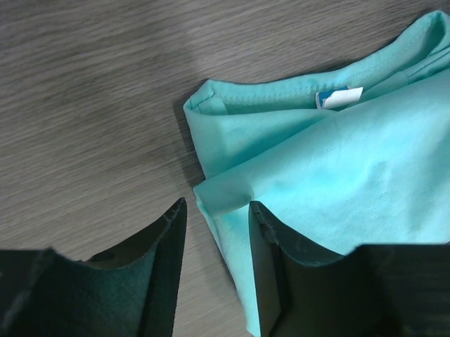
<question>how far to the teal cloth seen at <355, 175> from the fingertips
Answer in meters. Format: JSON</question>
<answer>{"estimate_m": 0.102}</answer>
